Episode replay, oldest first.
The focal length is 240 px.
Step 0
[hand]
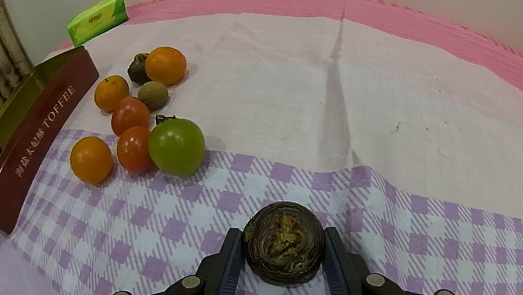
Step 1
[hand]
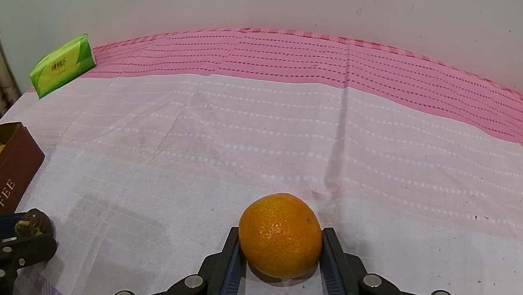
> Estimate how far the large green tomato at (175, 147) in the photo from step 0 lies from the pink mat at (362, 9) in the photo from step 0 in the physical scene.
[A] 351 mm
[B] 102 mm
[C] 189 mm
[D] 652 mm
A
